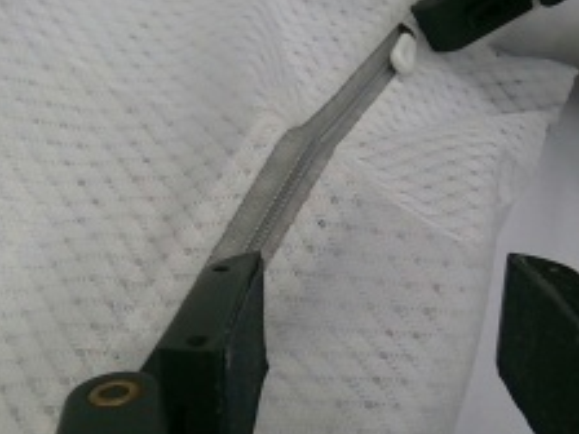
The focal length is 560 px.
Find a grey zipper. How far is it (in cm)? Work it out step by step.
Position in the image: (303, 151)
Opposite edges: (288, 132), (329, 159)
Size in the image = sqrt((329 - 288)^2 + (159 - 132)^2) = 49 px
True size: about 1.5 cm
Distance from the camera = focal length * true size / size in the image = 560 * 1.5 / 49 = 17.1 cm
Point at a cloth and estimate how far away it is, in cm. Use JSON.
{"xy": [32, 122], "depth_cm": 14.9}
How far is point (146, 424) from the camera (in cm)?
6.3
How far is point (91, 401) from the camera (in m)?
0.07
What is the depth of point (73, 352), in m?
0.13
